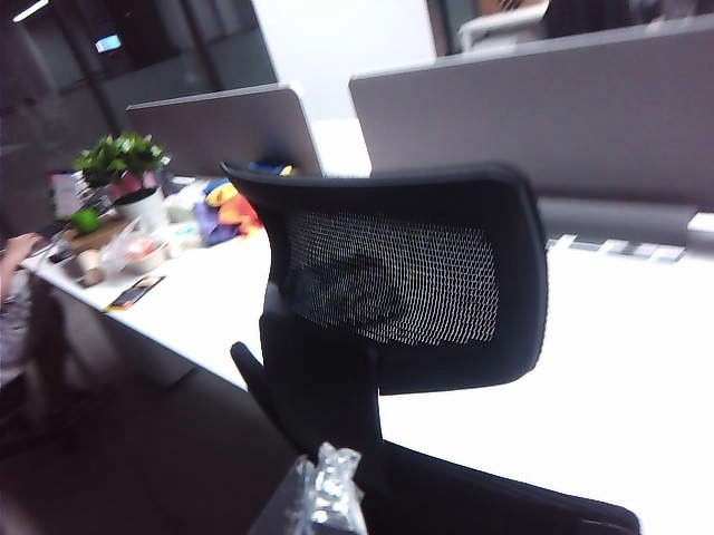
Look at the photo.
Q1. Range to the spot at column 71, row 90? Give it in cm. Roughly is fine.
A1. Approximately 329cm

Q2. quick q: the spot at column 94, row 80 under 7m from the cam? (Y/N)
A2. Y

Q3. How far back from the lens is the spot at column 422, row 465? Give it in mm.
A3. Approximately 371mm

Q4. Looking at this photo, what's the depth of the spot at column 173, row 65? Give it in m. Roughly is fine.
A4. Approximately 3.52m

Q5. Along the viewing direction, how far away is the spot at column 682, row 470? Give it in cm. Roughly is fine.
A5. Approximately 55cm

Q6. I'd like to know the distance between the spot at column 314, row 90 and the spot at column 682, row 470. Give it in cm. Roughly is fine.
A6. Approximately 265cm

